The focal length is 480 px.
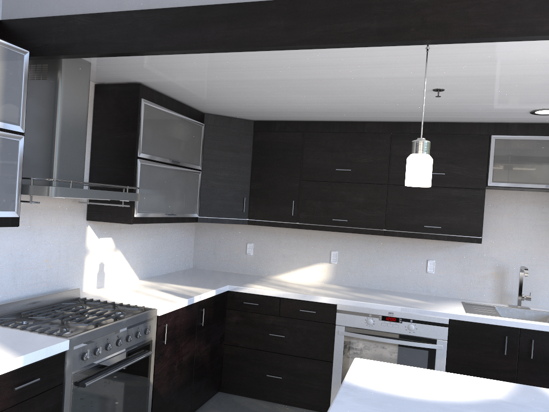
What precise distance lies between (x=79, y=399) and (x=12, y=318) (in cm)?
55

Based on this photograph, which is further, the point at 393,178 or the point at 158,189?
the point at 393,178

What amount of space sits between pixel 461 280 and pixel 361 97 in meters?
1.85

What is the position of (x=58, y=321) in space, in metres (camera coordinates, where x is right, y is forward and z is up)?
(-1.15, 2.53, -0.57)

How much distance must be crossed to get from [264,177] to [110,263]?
145 cm

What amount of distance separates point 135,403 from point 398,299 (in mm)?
2075

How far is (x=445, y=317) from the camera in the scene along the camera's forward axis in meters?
3.32

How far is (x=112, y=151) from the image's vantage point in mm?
3109

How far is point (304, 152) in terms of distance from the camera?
13.1 feet

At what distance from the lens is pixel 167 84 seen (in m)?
3.07

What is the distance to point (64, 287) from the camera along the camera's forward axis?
3.03 meters

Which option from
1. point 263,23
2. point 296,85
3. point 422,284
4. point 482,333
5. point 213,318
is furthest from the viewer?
point 422,284

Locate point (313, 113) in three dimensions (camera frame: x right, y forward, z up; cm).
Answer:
(31, 368, 77)

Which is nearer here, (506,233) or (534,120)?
(534,120)

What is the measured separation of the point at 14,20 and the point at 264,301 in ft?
8.11

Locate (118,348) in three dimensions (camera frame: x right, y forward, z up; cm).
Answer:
(-82, 250, -71)

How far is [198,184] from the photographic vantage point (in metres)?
3.90

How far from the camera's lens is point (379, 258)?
4.13 meters

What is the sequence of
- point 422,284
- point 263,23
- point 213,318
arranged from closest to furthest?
point 263,23 → point 213,318 → point 422,284

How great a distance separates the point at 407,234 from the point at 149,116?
6.98ft

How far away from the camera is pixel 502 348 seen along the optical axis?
3.22 m

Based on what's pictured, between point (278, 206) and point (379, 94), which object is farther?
point (278, 206)

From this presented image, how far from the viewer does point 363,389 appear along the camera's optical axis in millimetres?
1576
